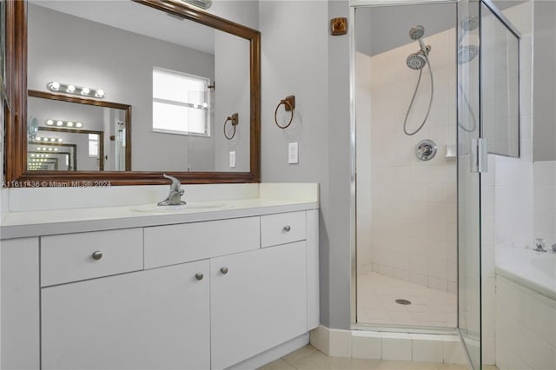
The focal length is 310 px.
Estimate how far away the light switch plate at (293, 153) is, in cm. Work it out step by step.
Opposite edges: (293, 142), (293, 164)
Actual size ~ 13.9 cm
Size in the image = 164 - 142 = 22 px
Distance from the camera = focal length * actual size / size in the image = 310 * 13.9 / 22 = 195.9 cm
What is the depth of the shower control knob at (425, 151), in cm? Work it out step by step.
Opposite edges: (415, 149), (437, 149)
Actual size ~ 17.7 cm
Size in the image = 437 - 415 = 22 px
Distance from the camera = focal length * actual size / size in the image = 310 * 17.7 / 22 = 249.4 cm
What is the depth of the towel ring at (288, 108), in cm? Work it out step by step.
Opposite edges: (287, 96), (283, 129)
Actual size ~ 21.0 cm
Size in the image = sqrt((287 - 283)**2 + (129 - 96)**2) = 33 px
Distance from the camera = focal length * actual size / size in the image = 310 * 21.0 / 33 = 197.3 cm
